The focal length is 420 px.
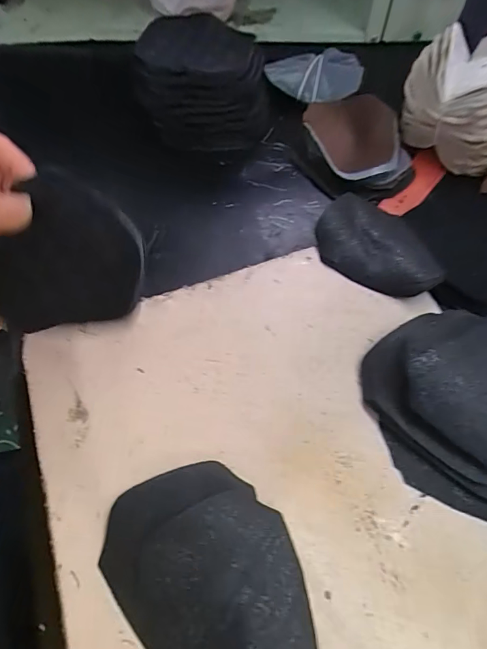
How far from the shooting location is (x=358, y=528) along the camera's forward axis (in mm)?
244

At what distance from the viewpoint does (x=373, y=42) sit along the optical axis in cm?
55.3

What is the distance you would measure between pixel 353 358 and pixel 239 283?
10.3cm

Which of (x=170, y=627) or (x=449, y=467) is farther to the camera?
(x=449, y=467)

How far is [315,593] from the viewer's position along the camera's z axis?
22.7 centimetres

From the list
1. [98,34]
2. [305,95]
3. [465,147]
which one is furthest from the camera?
[98,34]

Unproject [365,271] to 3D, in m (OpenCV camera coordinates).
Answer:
(0.095, -0.041, 0.327)

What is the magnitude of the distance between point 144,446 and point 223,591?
93 mm

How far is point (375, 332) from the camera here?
0.310 m

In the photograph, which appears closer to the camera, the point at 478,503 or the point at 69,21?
the point at 478,503

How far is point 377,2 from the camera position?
0.516 metres

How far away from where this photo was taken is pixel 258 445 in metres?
0.266

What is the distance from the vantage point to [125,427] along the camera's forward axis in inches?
10.69

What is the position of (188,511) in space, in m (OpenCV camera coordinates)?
(-0.031, 0.104, 0.235)

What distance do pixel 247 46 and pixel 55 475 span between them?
36.8 centimetres

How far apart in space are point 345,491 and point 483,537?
8.1 centimetres

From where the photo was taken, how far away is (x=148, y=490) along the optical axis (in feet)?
0.804

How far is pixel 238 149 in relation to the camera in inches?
17.22

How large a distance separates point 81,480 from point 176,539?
70 millimetres

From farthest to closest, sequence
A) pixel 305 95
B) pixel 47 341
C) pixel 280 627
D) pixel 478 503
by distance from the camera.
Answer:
pixel 305 95, pixel 47 341, pixel 478 503, pixel 280 627

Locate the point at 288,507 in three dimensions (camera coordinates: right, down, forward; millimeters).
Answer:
(26, 108, 247)

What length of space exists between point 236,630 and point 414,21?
643 millimetres

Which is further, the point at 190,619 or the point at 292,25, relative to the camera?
the point at 292,25
